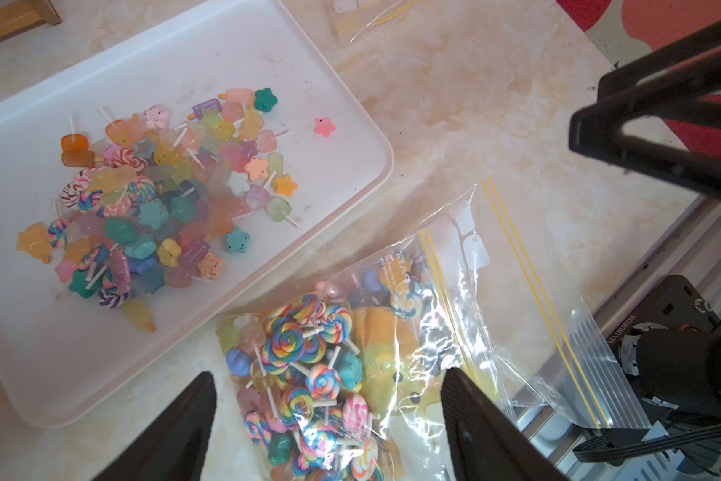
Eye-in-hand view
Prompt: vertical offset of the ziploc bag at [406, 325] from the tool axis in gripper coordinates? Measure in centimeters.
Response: down: 7.6 centimeters

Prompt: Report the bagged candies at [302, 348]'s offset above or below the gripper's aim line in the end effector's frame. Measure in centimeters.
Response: down: 8.4 centimeters

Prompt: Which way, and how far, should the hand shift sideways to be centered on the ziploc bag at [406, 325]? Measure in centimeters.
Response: right: 6.3 centimeters

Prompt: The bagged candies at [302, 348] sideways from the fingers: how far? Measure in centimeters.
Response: left: 1.7 centimeters

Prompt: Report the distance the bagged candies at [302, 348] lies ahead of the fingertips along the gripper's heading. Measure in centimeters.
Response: 8.6 centimeters

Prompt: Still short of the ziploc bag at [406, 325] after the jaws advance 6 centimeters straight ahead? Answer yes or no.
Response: yes

